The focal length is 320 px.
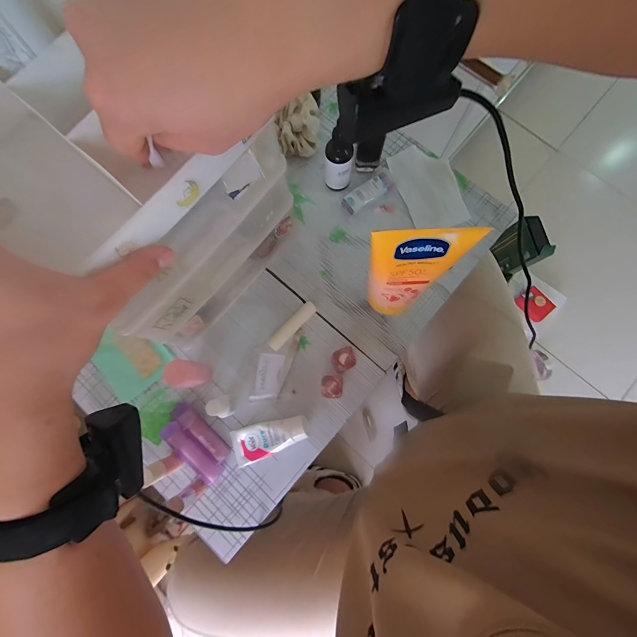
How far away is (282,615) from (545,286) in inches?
40.99

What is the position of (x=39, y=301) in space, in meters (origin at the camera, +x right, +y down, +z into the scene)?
(-0.161, -0.010, 0.183)

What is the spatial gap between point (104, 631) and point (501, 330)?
56.3cm

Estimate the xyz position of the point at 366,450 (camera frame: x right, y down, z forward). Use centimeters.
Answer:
(13.6, 37.9, 90.9)

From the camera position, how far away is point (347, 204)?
17.17 inches

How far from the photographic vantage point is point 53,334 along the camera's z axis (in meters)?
0.186

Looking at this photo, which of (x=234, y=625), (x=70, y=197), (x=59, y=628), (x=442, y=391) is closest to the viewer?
(x=59, y=628)

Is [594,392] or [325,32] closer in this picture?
[325,32]

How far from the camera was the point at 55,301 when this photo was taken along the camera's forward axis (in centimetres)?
18.8

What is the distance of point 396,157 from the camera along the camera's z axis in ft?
1.510

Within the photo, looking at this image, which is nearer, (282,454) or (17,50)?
(17,50)

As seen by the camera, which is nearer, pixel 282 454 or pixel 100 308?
pixel 100 308

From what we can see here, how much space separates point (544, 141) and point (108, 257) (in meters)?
1.425

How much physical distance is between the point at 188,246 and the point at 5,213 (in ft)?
0.426

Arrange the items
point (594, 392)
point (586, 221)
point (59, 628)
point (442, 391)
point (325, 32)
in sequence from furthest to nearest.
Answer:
point (586, 221)
point (594, 392)
point (442, 391)
point (59, 628)
point (325, 32)

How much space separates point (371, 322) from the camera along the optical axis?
0.431 m

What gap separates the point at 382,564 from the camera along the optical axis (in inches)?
9.33

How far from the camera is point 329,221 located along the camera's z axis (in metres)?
0.458

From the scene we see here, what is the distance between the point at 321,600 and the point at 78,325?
449mm

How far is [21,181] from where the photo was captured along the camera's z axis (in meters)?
0.251

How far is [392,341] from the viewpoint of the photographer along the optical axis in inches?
16.74

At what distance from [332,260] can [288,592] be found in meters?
0.448

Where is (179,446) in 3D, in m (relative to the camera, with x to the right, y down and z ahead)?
(-0.169, 0.156, 0.387)
